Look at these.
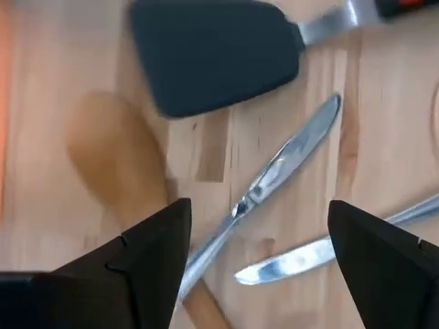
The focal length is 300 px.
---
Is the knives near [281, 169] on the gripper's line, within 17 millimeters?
No.
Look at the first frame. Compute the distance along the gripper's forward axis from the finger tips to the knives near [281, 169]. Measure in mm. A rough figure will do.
134
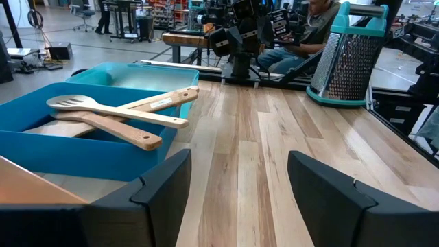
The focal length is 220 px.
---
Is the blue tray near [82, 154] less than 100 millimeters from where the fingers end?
No.
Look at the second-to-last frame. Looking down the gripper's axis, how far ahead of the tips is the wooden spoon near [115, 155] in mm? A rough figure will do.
127
